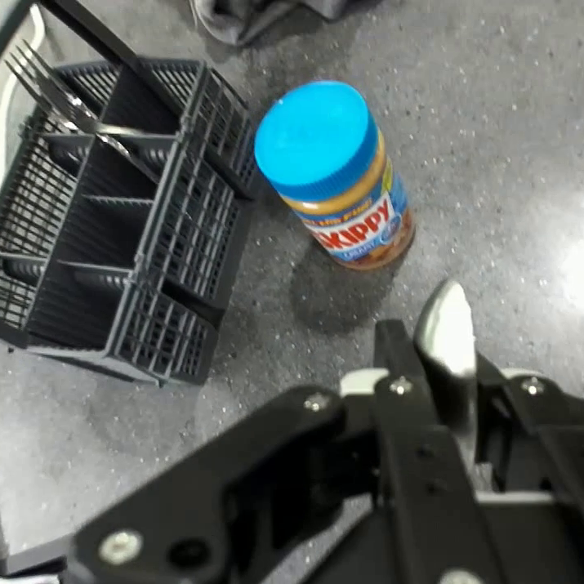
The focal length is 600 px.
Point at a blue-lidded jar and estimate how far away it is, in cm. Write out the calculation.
Pixel: (315, 139)
Edge pixels: (286, 203), (386, 154)
Span in the image = sqrt((386 - 286)^2 + (203 - 154)^2) = 111 px
Actual span: about 6.4 cm
Depth = focal length * actual span / span in the image = 600 * 6.4 / 111 = 34.6 cm
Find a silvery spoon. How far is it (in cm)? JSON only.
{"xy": [448, 327], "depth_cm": 15.5}
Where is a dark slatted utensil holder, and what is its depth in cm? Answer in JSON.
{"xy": [193, 229], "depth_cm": 42.0}
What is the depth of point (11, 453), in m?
0.506
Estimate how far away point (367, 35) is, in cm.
51.4
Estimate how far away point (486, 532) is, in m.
0.080
